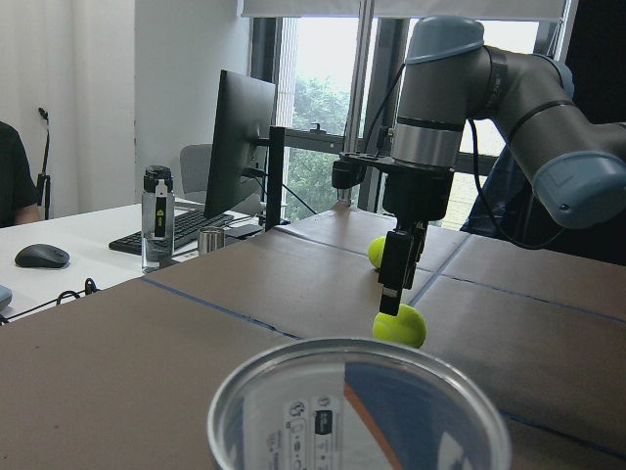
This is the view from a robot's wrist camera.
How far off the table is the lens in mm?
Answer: The camera is 302 millimetres above the table.
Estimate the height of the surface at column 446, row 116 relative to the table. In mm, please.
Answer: The surface at column 446, row 116 is 304 millimetres above the table.
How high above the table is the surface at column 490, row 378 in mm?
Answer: Measured up from the table, the surface at column 490, row 378 is at 0 millimetres.
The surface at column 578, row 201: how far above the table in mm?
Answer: Measured up from the table, the surface at column 578, row 201 is at 245 millimetres.
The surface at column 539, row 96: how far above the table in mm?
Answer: The surface at column 539, row 96 is 331 millimetres above the table.
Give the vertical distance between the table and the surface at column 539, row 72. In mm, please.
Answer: Relative to the table, the height of the surface at column 539, row 72 is 355 millimetres.
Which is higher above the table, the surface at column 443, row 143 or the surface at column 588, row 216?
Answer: Of the surface at column 443, row 143 and the surface at column 588, row 216, the surface at column 443, row 143 is higher.
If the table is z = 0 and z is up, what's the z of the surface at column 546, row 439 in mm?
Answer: Relative to the table, the height of the surface at column 546, row 439 is 0 millimetres.
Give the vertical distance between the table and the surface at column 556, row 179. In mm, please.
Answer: The surface at column 556, row 179 is 259 millimetres above the table.
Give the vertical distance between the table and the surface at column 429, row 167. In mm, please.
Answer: Measured up from the table, the surface at column 429, row 167 is at 254 millimetres.
